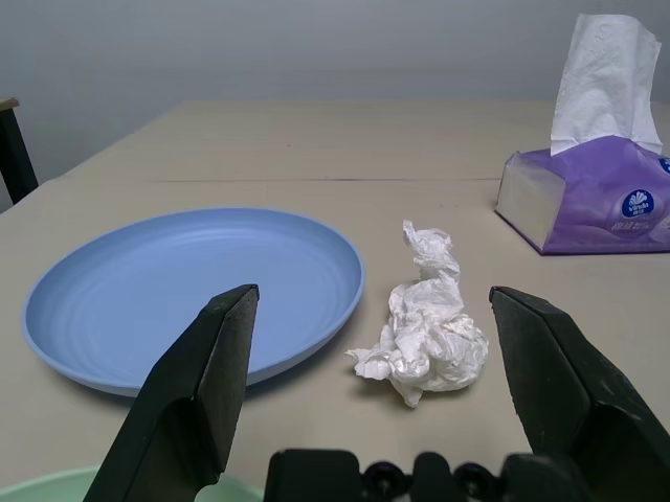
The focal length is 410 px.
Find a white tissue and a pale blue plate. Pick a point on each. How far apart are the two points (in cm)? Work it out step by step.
White tissue: at (431, 347), depth ~ 18.3 cm
Pale blue plate: at (103, 314), depth ~ 23.6 cm
Difference in the image plane ~ 17.7 cm
Depth difference = 23.6 - 18.3 = 5.3 cm
Distance = sqrt(difference in the image plane**2 + depth difference**2) = sqrt(17.7**2 + 5.3**2) = 18.5 cm
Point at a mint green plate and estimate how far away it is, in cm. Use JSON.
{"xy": [68, 485], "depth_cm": 14.4}
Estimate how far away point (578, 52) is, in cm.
30.6
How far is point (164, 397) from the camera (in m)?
0.073
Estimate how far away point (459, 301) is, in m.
0.208
